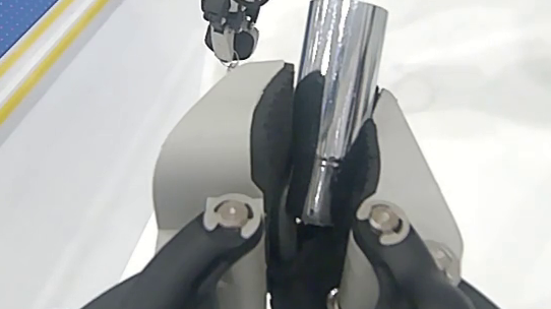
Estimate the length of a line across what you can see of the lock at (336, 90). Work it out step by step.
Physical span ~ 5.3 cm
Endpoints: (317, 225), (349, 0)
Apparent span = sqrt((349 - 317)**2 + (225 - 0)**2) = 227 px
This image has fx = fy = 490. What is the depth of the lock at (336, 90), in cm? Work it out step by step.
Depth = focal length * physical span / apparent span = 490 * 5.3 / 227 = 11.4 cm
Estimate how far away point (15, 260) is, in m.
1.44
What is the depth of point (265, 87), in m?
0.12
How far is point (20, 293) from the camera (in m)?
1.33
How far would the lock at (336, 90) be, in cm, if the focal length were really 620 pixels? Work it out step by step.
Depth = focal length * physical span / apparent span = 620 * 5.3 / 227 = 14.5 cm
